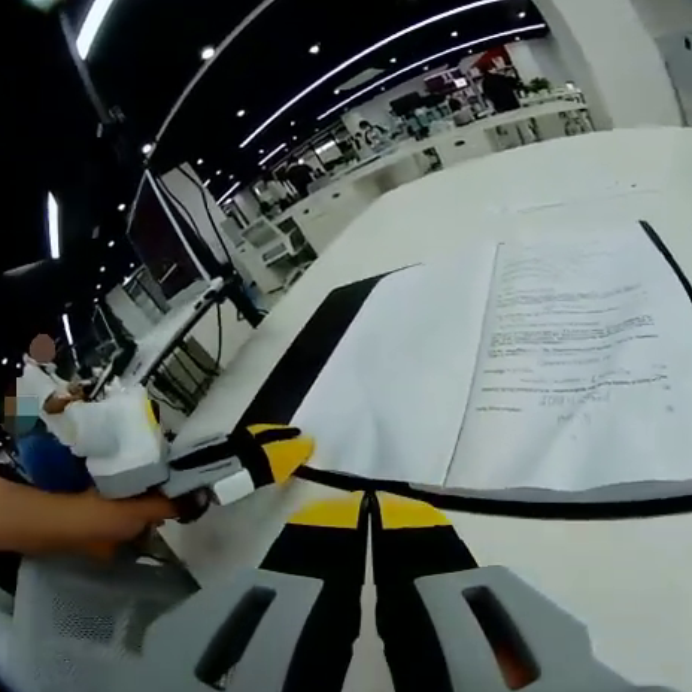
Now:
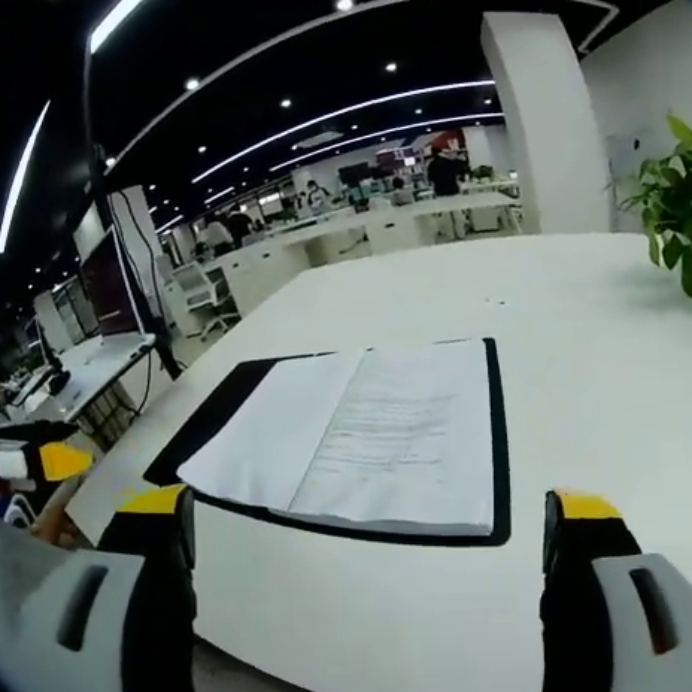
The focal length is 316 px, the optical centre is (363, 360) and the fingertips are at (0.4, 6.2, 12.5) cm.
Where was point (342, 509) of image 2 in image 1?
[538, 472]
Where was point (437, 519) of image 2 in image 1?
[689, 472]
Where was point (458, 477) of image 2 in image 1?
out of view
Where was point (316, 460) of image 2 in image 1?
[478, 395]
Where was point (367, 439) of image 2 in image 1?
[547, 354]
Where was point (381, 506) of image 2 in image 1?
[599, 459]
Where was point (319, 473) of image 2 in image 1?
[490, 416]
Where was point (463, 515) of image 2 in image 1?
out of view
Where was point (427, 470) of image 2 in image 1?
[648, 392]
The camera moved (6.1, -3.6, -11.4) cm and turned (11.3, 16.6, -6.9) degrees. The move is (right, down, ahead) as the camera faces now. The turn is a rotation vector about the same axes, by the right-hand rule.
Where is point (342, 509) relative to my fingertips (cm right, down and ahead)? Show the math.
Same point in image 1: (538, 472)
Lens distortion: too large to triangulate
Estimated depth ≈ 25.6 cm
Right of the camera ≈ -1.8 cm
Down from the camera ≈ 13.1 cm
From the fingertips = (right, down, depth) - fingertips = (-1.8, 13.1, 25.6) - (0.4, 6.2, 12.5) = (-2.2, 6.9, 13.1) cm
Between the fingers? no
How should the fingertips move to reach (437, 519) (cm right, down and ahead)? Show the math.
Same point in image 1: (689, 472)
Lens distortion: too large to triangulate
Estimated depth ≈ 22.1 cm
Right of the camera ≈ 5.9 cm
Down from the camera ≈ 12.5 cm
From the fingertips = (right, down, depth) - fingertips = (5.9, 12.5, 22.1) - (0.4, 6.2, 12.5) = (5.5, 6.3, 9.6) cm
Between the fingers? no
